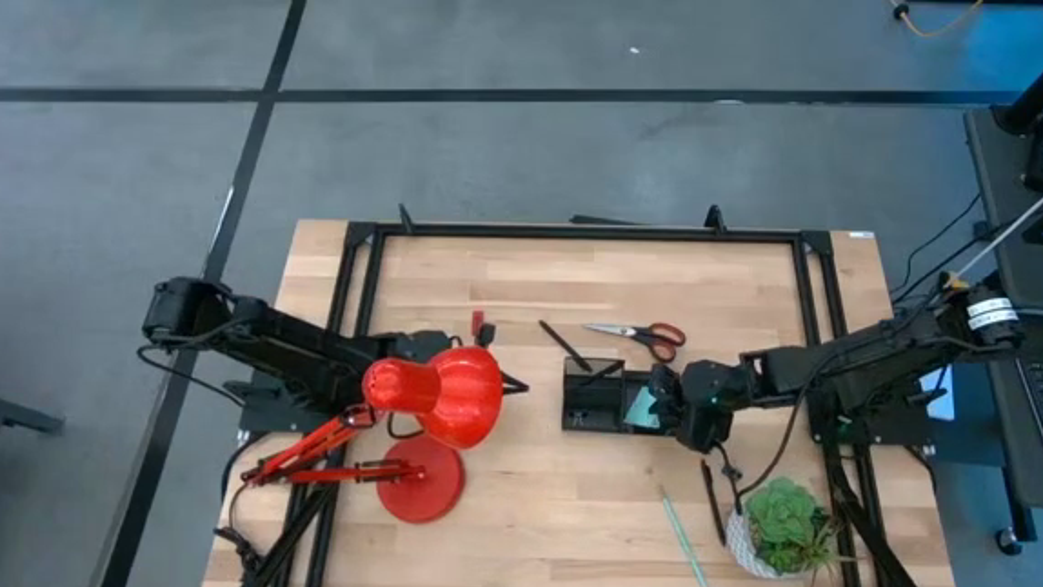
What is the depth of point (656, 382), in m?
0.881
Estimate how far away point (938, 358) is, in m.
0.760
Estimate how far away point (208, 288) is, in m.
0.736
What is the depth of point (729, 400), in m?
0.821
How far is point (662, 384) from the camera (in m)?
0.883
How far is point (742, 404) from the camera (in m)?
0.850
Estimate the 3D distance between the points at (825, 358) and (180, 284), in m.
0.823
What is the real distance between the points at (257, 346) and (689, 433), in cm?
63.4
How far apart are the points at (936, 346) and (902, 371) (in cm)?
13.8
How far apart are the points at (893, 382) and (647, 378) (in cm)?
35.5
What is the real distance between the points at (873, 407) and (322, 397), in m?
0.868
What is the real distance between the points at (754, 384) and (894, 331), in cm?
18.9
